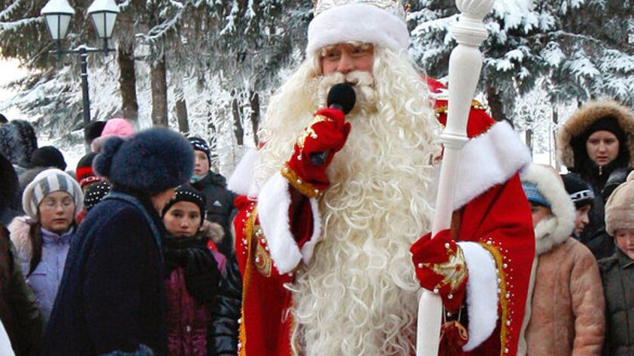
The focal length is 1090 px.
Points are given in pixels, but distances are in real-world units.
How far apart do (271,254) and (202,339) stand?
96.8 inches

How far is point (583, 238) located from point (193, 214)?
2.15 m

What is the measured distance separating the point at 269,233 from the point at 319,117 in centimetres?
40

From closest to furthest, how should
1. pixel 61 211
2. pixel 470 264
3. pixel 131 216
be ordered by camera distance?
pixel 470 264, pixel 131 216, pixel 61 211

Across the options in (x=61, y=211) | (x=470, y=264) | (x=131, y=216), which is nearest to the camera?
(x=470, y=264)

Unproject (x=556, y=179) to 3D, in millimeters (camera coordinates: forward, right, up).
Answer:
(5301, 1173, -10)

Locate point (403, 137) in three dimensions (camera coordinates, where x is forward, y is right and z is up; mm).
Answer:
(3465, 275, 129)

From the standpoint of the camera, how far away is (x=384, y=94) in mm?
3524

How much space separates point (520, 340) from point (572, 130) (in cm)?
188

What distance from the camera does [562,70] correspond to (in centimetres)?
1581

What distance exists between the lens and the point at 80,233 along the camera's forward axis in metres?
4.96

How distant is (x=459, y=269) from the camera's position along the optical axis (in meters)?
3.00

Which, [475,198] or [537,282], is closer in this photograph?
[475,198]

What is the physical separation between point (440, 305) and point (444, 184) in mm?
337

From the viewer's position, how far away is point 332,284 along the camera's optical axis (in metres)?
3.33

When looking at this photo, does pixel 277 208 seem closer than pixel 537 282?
Yes

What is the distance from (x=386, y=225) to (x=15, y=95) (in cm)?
2629

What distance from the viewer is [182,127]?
24.2 meters

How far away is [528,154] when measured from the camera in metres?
3.40

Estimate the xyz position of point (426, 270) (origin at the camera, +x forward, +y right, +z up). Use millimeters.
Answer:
(2929, 297, -251)

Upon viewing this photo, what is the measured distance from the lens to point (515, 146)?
3433 millimetres

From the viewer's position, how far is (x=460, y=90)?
9.20 feet
